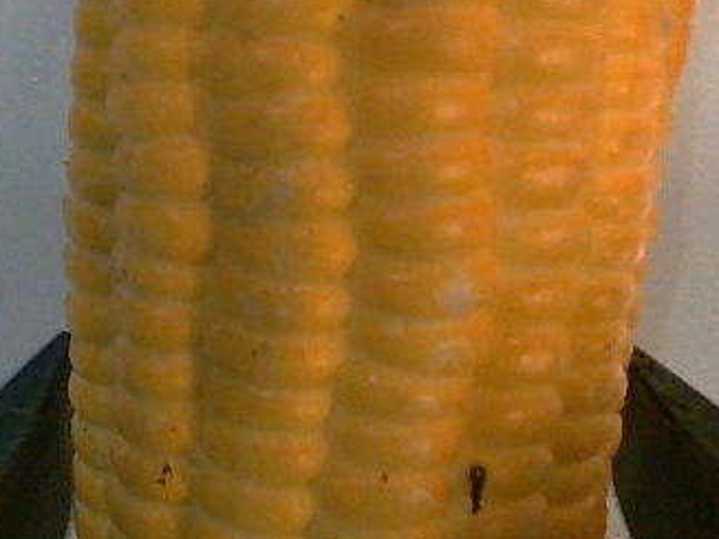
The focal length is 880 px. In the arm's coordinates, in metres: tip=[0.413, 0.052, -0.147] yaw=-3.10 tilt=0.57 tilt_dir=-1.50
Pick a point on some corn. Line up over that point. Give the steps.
Corn: pixel (380, 166)
Where the gripper would land: (336, 370)
Gap right in the picture ≈ 0.000 m
Gap up in the picture ≈ 0.021 m
Picture right, in the arm's axes = (cos(yaw), sin(yaw)) = (cos(-3.10), sin(-3.10)) = (-0.999, -0.042)
Picture up, in the arm's axes = (-sin(yaw), cos(yaw)) = (0.042, -0.999)
Move = gap right * picture right + gap up * picture up = 0.000 * (-0.999, -0.042) + 0.021 * (0.042, -0.999) = (0.001, -0.021) m
Target = tip + move = (0.413, 0.052) + (0.001, -0.021) = (0.414, 0.031) m
Distance to move = sqrt(0.001^2 + (-0.021)^2) = 0.021 m
Lined up before moving (within 0.02 m)? 0.021 >= 0.02, so no
